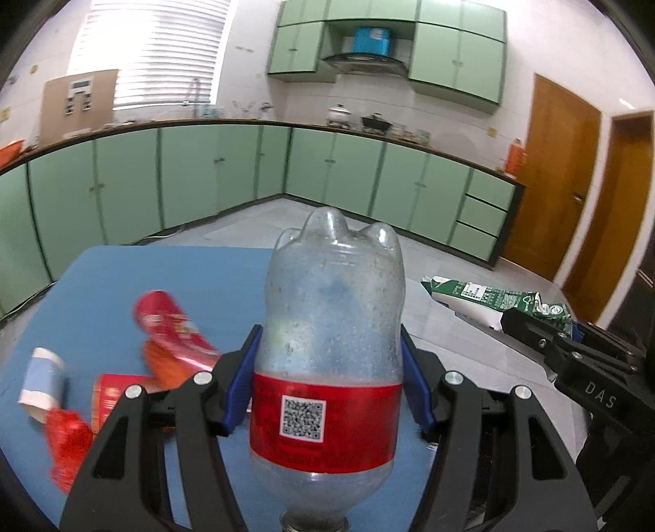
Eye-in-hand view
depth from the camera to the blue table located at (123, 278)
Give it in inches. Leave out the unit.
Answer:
12
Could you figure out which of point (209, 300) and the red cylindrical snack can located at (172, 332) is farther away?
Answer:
point (209, 300)
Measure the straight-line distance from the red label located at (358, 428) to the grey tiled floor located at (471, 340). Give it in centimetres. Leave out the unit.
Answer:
124
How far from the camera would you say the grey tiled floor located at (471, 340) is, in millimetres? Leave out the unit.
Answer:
1058
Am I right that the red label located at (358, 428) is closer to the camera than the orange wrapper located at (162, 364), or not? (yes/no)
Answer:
Yes
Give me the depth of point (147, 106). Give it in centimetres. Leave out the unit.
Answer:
118
